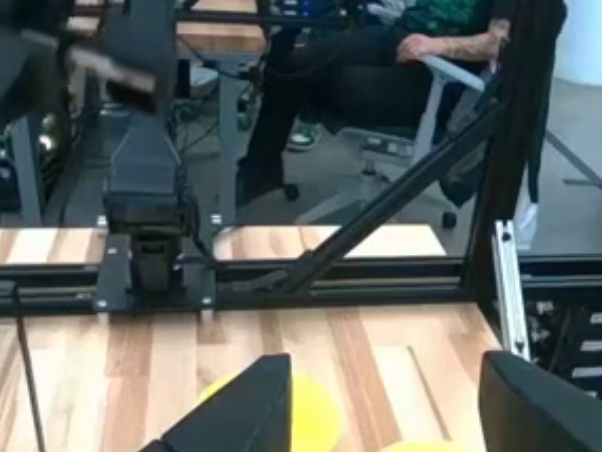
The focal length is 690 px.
**Distance of pixel 345,324 from the lens? No need to be exact.**
29 in

**Which is farther from the spot the photo was taken from, pixel 453,104 or pixel 535,39?**
Pixel 453,104

**Pixel 66,235 is how far from the camera? No need to be exact.**
34 in

